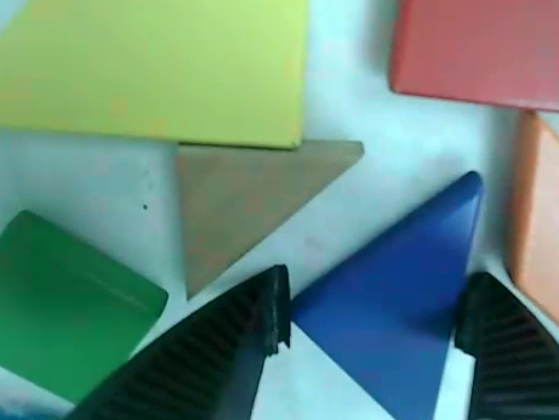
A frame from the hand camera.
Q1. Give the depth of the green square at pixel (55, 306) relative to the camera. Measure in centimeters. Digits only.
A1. 12

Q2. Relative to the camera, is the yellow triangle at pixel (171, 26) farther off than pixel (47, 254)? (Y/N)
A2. N

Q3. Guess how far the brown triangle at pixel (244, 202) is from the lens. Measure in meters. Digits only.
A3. 0.11

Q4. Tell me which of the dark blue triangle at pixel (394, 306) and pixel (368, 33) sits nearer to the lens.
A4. pixel (368, 33)

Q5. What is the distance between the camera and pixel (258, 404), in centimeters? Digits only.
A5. 14

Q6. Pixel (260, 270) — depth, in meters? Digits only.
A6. 0.12

